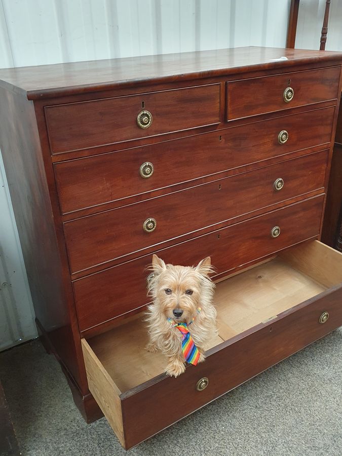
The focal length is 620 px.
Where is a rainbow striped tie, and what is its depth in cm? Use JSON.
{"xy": [187, 343], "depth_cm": 190.9}
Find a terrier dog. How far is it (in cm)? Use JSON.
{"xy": [180, 308], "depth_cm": 182.5}
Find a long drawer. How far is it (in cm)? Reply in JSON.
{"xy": [184, 159], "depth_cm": 198.2}
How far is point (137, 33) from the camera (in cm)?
233.2
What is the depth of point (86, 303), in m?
1.978
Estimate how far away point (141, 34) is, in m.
2.343
